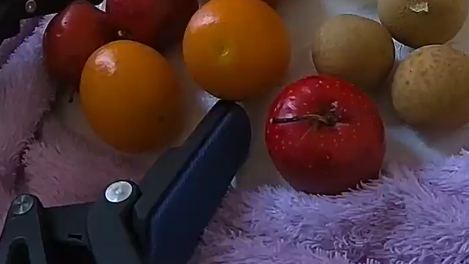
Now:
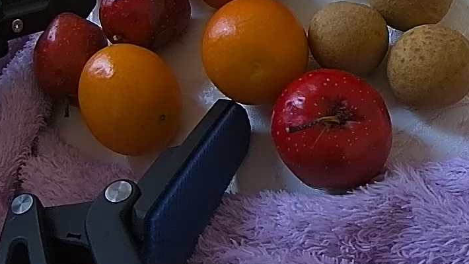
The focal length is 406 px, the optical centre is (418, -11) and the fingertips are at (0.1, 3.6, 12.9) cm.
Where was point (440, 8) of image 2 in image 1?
[450, 29]
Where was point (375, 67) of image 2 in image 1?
[378, 84]
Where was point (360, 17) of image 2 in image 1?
[365, 34]
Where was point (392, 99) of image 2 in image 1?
[393, 118]
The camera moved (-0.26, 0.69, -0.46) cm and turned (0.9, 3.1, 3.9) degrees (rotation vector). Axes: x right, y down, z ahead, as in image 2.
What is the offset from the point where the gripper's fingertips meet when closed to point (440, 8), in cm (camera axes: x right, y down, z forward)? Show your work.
In image 1: (450, 29)
Lens distortion: small
With the camera's turn undone = (450, 29) rotated by (-0.9, -3.1, -3.9) degrees = (431, 34)
Shift in y = 34 - 8 = 26 px
Pixels from centre = 34 - (-11) = 45 px
Depth = (focal length * move down - pixels from centre * move ahead) / shift = (406 * 0.69 - 45 * (-0.46)) / 26 = (280.14 - (-20.7)) / 26 = 300.84 / 26 = 11.6 cm
Right of the camera = (x - centre x) * depth / focal length = (440 - 418) * 11.6 / 406 = 0.6 cm
Down from the camera = (y - centre y) * depth / focal length = (8 - (-11)) * 11.6 / 406 = 0.5 cm
Offset = (right, down, depth) - fingertips = (0.6, 0.5, 11.6) - (0.1, 3.6, 12.9) = (0.5, -3.1, -1.3) cm
If I closed now, would that point be between the fingertips? no
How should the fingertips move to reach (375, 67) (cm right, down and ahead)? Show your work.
In image 1: (378, 84)
Lens distortion: small
With the camera's turn undone = (378, 84) rotated by (-0.9, -3.1, -3.9) degrees = (362, 95)
Shift in y = 95 - 67 = 28 px
Pixels from centre = 95 - (-11) = 106 px
Depth = (focal length * move down - pixels from centre * move ahead) / shift = (406 * 0.69 - 106 * (-0.46)) / 28 = (280.14 - (-48.76)) / 28 = 328.9 / 28 = 11.7 cm
Right of the camera = (x - centre x) * depth / focal length = (375 - 418) * 11.7 / 406 = -1.2 cm
Down from the camera = (y - centre y) * depth / focal length = (67 - (-11)) * 11.7 / 406 = 2.2 cm
Offset = (right, down, depth) - fingertips = (-1.2, 2.2, 11.7) - (0.1, 3.6, 12.9) = (-1.3, -1.4, -1.2) cm
If I closed now, would that point be between the fingertips? maybe
